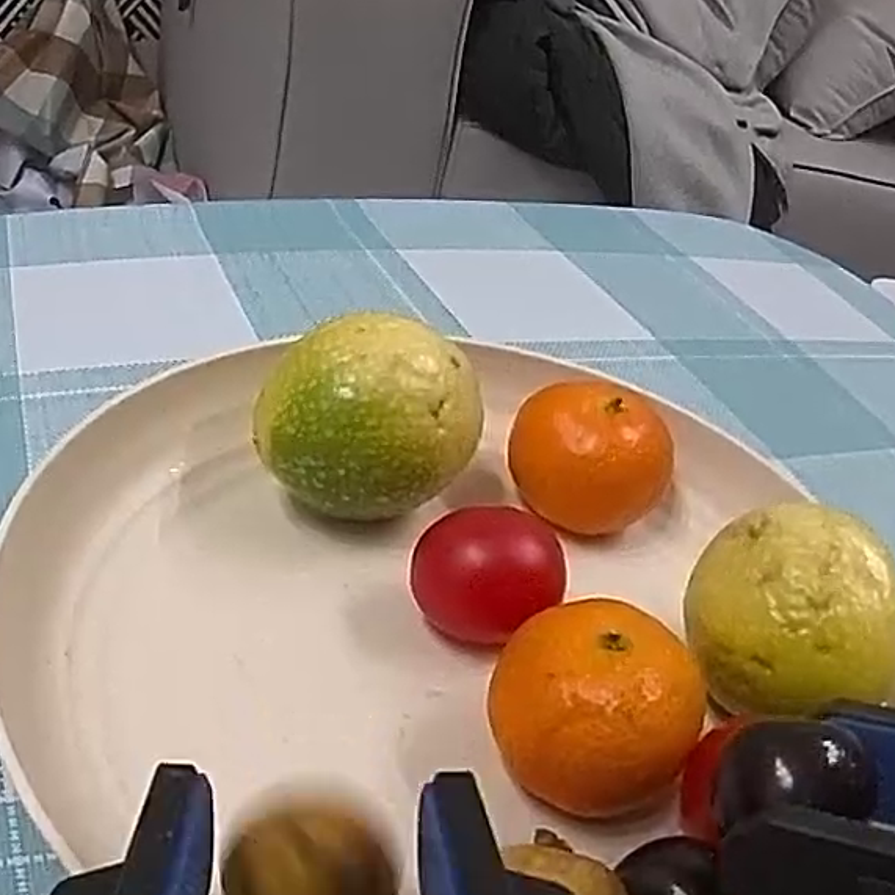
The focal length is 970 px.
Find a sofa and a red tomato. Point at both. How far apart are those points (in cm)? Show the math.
Sofa: at (317, 57), depth ≈ 80.9 cm
Red tomato: at (486, 574), depth ≈ 19.0 cm
Gap in the image plane ≈ 45.7 cm
Depth gap = 80.9 − 19.0 = 61.9 cm
Total distance = √(gap in the image plane² + depth gap²) = √(45.7² + 61.9²) = 76.9 cm
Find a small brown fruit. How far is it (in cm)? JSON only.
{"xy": [306, 875], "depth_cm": 11.5}
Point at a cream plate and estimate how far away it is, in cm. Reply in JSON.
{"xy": [168, 648], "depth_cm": 19.3}
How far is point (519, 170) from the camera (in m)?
0.940
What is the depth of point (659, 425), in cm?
22.6
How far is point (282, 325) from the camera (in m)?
0.312
